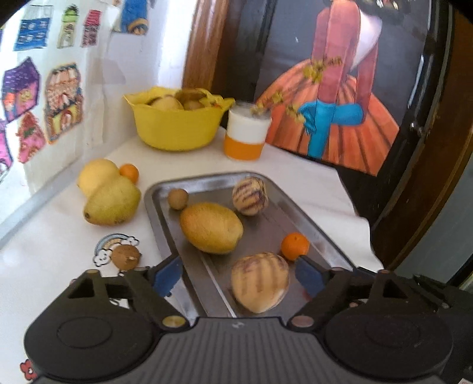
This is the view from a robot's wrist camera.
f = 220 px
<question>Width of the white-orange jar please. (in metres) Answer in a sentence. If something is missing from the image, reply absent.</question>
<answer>The white-orange jar is approximately 0.077 meters in width.</answer>
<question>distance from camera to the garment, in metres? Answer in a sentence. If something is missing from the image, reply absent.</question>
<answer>absent</answer>
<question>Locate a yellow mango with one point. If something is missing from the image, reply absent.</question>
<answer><210, 227></answer>
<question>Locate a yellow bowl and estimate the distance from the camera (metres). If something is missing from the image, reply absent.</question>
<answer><177, 127>, 0.346 meters</answer>
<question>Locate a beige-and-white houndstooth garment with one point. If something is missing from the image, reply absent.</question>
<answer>absent</answer>
